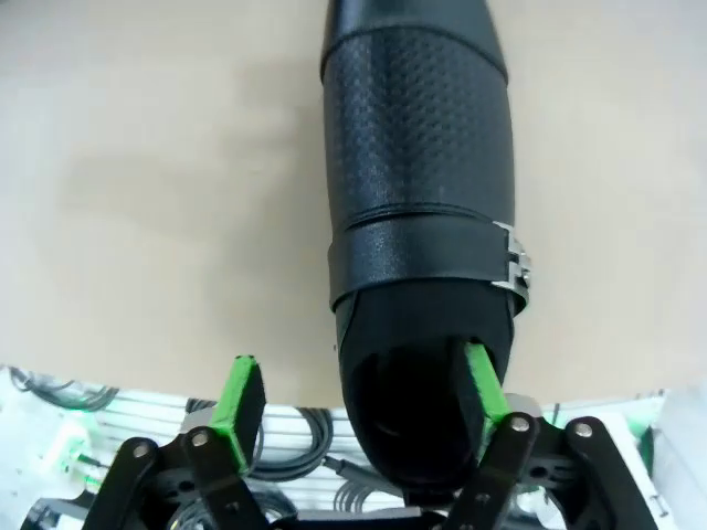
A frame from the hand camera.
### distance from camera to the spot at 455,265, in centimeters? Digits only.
12.8

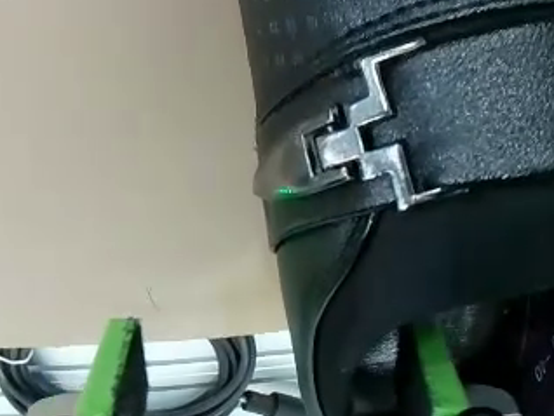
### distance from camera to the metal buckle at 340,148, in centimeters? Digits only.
9.6

